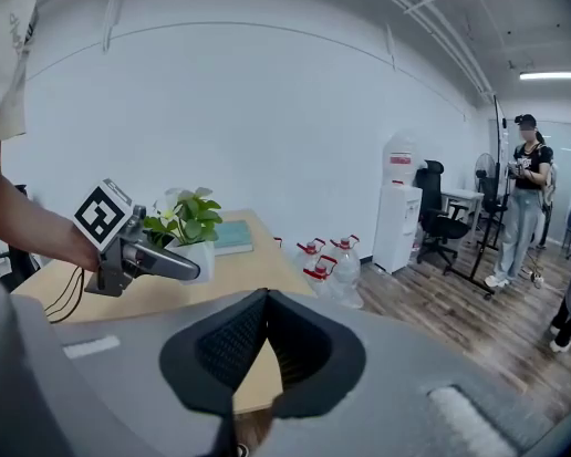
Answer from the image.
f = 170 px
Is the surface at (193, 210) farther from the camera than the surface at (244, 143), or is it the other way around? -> surface at (244, 143)
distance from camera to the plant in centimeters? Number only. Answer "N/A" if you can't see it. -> 21.2
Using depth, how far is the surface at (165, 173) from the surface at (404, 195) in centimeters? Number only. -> 180.3
